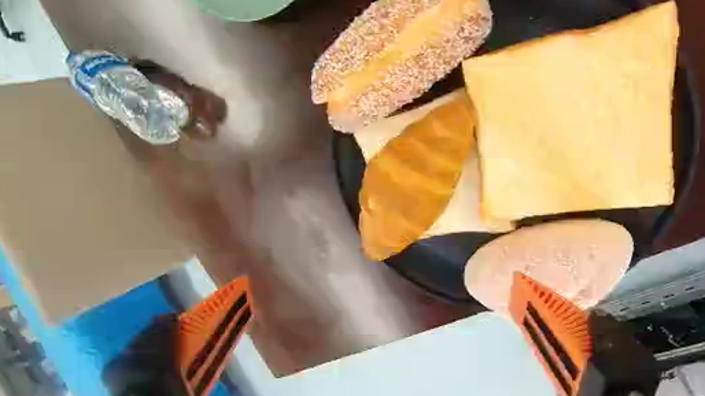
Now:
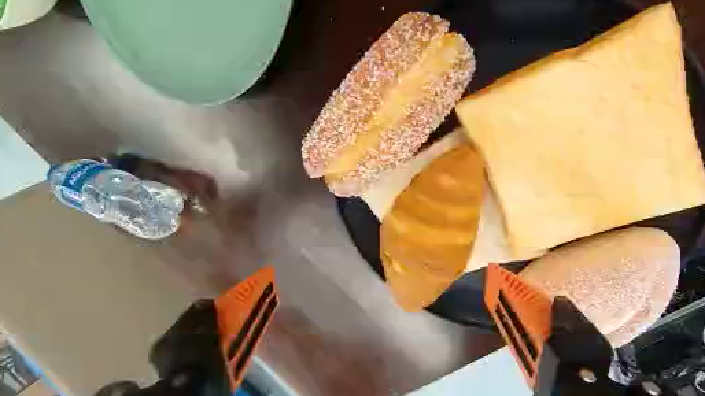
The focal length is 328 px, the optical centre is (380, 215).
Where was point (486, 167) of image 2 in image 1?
[476, 127]
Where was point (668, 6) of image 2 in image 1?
[671, 5]
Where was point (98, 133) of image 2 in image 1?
[125, 31]
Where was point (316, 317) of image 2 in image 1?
[285, 258]
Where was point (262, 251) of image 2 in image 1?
[251, 180]
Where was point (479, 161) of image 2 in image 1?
[471, 119]
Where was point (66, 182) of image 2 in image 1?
[82, 67]
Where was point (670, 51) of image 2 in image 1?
[664, 48]
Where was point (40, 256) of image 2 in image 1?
[36, 143]
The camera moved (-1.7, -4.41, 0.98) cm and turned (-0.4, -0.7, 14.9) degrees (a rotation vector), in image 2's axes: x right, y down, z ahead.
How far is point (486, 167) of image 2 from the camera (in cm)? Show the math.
Match in image 1: (476, 127)
Lens distortion: small
Without the rotation = (476, 127) rotated by (0.4, 0.7, -14.9) degrees = (454, 102)
Shift in y = 102 − 167 = -65 px
Pixels from centre = 102 − 215 = -113 px
Depth = (focal length × move down − pixels from centre × move ahead) / shift = (328 × (-4.41) − (-113) × 0.98) / (-65) = (-1446.48 − (-110.74)) / (-65) = -1335.74 / (-65) = 20.5 cm
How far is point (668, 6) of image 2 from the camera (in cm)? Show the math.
Match in image 1: (671, 5)
Lens distortion: too large to triangulate
Estimated depth ≈ 14.6 cm
